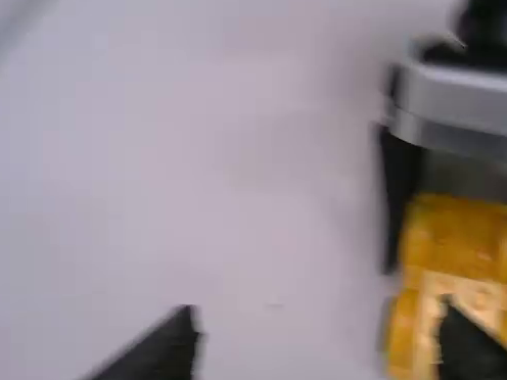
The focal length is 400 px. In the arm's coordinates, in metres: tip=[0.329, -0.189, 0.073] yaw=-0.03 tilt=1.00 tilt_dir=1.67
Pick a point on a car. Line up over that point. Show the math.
Car: pixel (458, 292)
Spot straight below the gripper: (359, 372)
Offset right in the picture ≈ 0.046 m
Offset up in the picture ≈ 0.026 m
Picture right, in the arm's axes = (cos(yaw), sin(yaw)) = (cos(-0.03), sin(-0.03)) = (1.000, -0.030)
Picture up, in the arm's axes = (-sin(yaw), cos(yaw)) = (0.030, 1.000)
Move = offset right · picture right + offset up · picture up = 0.046 · (1.000, -0.030) + 0.026 · (0.030, 1.000) = (0.047, 0.025) m
New position = tip + move = (0.329, -0.189) + (0.047, 0.025) = (0.376, -0.164) m
Length of the move = √(0.047² + 0.025²) = 0.053 m
Lined up already (within 0.02 m)? 0.053 ≥ 0.02, so no
